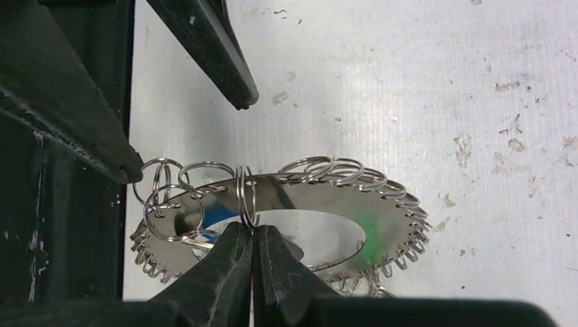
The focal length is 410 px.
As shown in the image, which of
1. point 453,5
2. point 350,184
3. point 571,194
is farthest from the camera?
point 453,5

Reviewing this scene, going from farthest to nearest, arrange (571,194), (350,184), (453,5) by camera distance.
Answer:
(453,5) → (571,194) → (350,184)

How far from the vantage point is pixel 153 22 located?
295 millimetres

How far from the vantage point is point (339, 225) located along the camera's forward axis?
0.260m

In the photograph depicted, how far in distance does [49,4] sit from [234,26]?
0.482 feet

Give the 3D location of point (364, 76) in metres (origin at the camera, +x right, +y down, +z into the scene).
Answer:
(0.050, -0.058, 0.279)

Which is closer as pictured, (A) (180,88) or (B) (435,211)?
(B) (435,211)

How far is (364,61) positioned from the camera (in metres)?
0.280

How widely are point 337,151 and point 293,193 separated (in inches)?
4.95

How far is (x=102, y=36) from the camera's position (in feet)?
0.969

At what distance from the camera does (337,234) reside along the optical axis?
0.852ft

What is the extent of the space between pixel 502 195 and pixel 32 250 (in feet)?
1.051

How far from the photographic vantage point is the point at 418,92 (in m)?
0.275

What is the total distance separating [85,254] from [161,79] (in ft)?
0.446

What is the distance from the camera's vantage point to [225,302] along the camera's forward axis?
0.248 feet

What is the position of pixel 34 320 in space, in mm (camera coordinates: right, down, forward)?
(-21, 13, 31)

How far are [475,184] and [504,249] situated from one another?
0.043 metres

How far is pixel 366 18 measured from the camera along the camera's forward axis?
0.285 m

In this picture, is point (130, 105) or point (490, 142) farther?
point (130, 105)

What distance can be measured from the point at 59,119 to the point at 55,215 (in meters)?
0.203

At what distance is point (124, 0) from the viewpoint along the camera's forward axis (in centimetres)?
29.8

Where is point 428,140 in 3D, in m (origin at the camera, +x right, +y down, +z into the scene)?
(0.090, -0.015, 0.270)

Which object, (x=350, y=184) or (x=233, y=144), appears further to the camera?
(x=233, y=144)
